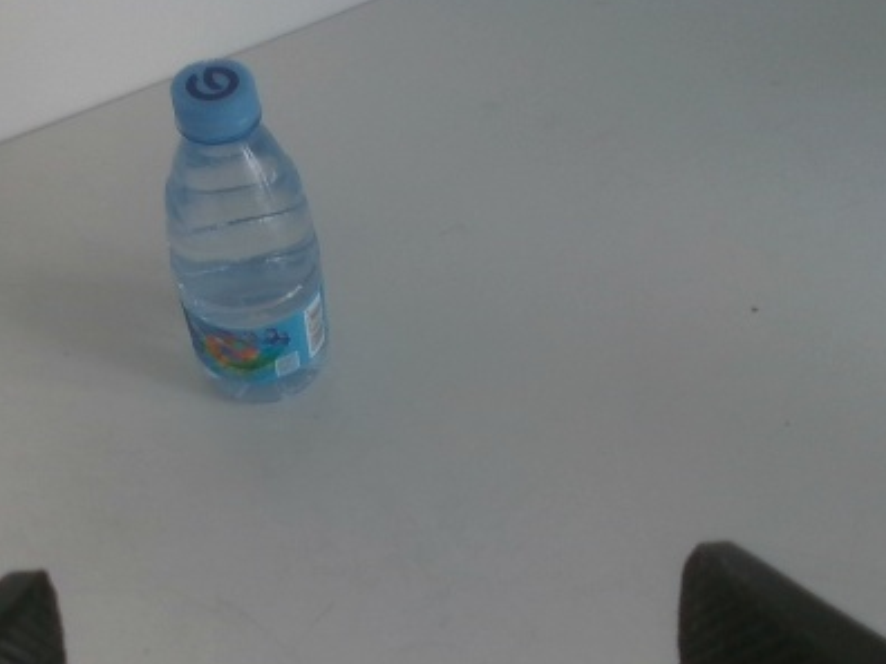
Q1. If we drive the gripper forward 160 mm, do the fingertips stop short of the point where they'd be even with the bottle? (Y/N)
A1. Y.

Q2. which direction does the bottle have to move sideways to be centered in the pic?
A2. Right.

